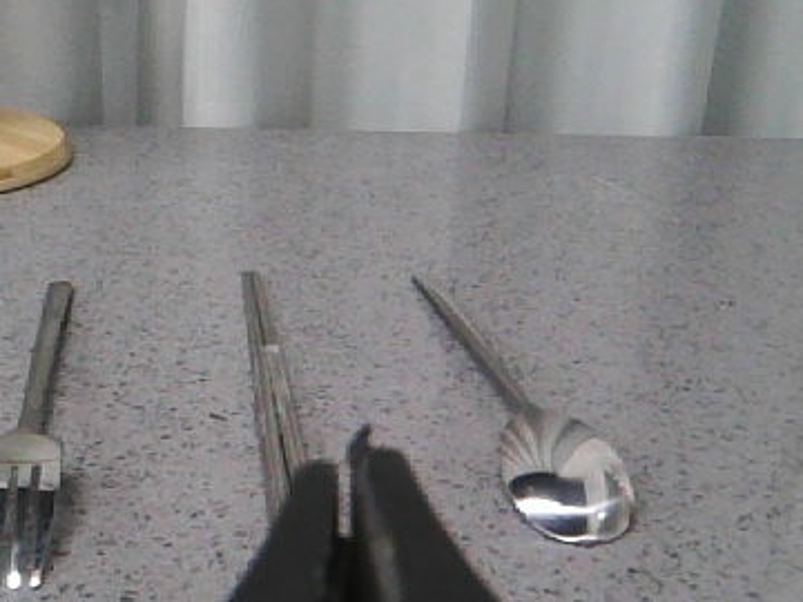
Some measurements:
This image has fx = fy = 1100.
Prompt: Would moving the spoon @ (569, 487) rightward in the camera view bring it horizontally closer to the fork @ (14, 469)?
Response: no

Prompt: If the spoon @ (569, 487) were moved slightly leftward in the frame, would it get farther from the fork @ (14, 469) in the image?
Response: no

